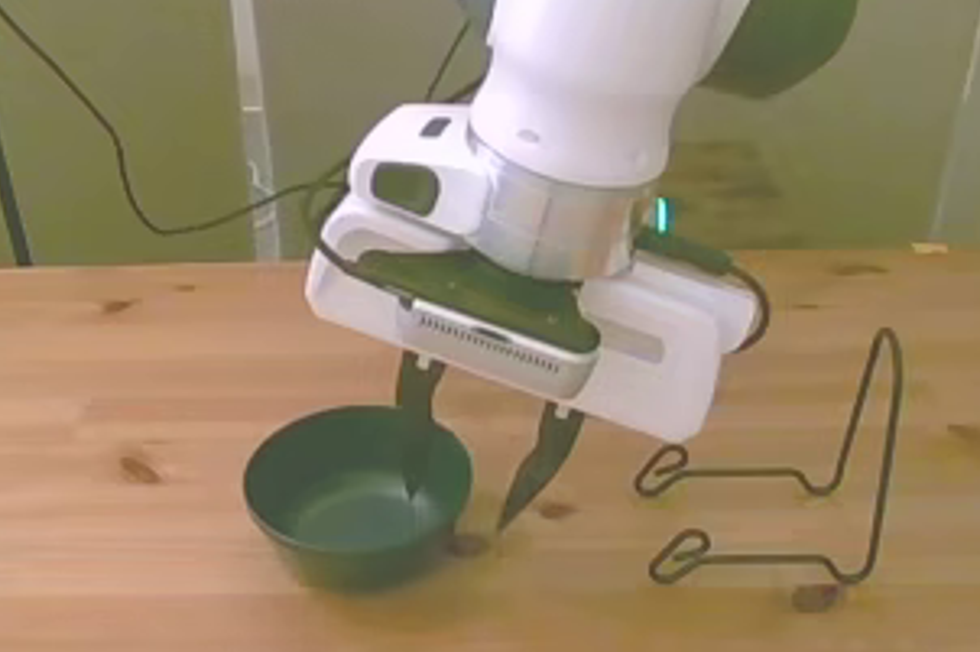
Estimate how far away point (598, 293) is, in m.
0.564
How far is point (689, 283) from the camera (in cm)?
56.3
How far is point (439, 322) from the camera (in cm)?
59.8
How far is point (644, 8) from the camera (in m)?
0.472
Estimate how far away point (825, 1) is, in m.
0.555
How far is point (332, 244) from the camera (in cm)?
59.0
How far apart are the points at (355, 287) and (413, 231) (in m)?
0.051
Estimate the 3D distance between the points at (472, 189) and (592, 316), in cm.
8.6
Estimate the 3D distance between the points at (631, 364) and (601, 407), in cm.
2.8
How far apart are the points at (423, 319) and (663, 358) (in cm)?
11.2
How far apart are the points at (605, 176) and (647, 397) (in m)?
0.118
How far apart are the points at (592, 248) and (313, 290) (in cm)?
14.4
